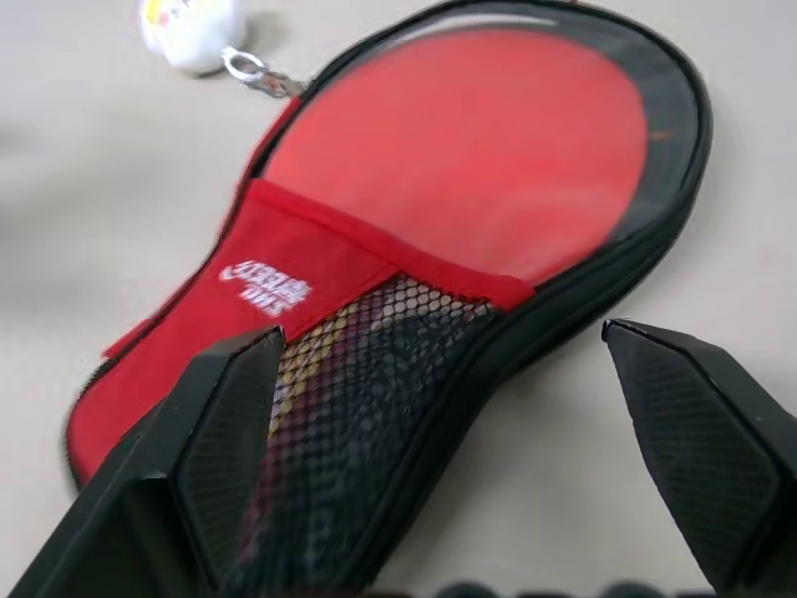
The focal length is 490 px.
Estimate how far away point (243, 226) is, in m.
0.188
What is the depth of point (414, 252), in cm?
16.2
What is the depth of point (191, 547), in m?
0.062
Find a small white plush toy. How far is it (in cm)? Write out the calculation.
Position in the image: (189, 31)
Endpoints: (145, 37), (243, 37)
Span in pixels = 243 - 145 = 98 px
True span: about 5.8 cm
Depth = focal length * true span / span in pixels = 490 * 5.8 / 98 = 29.0 cm
